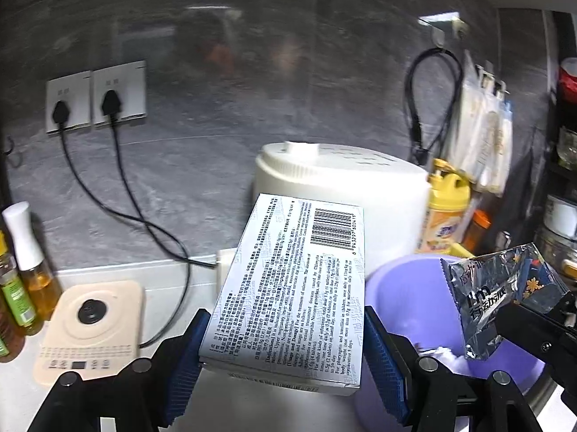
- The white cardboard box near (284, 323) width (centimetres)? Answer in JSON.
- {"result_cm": 5.9}
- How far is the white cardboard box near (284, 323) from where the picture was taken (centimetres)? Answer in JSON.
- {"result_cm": 10.1}
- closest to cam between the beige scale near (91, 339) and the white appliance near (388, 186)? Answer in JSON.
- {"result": "white appliance"}
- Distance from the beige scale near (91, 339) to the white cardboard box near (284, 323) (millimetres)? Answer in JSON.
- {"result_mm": 355}
